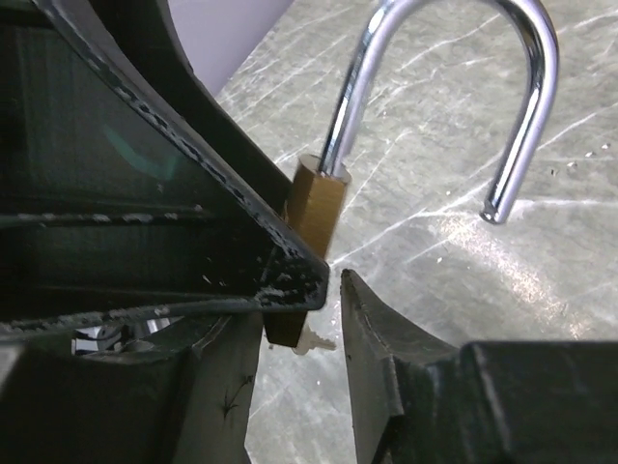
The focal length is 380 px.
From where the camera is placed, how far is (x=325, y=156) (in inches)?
3.96

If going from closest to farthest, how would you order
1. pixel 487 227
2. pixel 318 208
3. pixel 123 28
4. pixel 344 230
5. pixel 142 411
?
pixel 142 411
pixel 318 208
pixel 123 28
pixel 487 227
pixel 344 230

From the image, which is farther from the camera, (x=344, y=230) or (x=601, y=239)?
(x=344, y=230)

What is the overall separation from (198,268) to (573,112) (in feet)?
0.858

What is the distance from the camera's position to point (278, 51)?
457 mm

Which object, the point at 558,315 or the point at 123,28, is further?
the point at 558,315

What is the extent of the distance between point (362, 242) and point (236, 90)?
0.973ft

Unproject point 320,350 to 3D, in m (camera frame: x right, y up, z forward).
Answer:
(0.003, -0.090, 0.284)

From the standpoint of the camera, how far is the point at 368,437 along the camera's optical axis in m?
0.074

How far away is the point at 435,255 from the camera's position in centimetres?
26.1

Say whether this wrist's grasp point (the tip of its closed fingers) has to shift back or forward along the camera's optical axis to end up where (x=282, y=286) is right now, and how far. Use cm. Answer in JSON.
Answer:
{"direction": "back", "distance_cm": 5.4}

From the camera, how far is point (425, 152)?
294 millimetres

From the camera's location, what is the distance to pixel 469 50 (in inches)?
12.00

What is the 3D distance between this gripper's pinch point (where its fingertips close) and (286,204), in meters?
0.046

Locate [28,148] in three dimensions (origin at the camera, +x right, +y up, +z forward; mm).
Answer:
(-59, 17, 78)

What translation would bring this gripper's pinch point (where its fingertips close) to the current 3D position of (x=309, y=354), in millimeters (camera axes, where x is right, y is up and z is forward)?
(0, -76, 138)

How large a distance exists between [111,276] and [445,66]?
0.310 m

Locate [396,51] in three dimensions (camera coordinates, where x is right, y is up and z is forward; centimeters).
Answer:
(7.4, 16.5, 35.0)

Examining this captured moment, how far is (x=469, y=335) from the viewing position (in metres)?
0.231

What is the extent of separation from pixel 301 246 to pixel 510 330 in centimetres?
18.0

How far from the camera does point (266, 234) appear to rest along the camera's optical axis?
91 mm

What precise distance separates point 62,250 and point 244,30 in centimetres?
50.1

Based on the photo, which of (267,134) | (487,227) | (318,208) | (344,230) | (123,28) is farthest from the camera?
(267,134)

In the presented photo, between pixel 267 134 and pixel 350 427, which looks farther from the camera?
pixel 267 134

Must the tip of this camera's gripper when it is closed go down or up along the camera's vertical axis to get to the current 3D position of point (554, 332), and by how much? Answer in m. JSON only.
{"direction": "down", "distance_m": 0.038}

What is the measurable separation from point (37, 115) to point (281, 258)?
59 millimetres

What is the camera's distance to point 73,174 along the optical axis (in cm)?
8.1
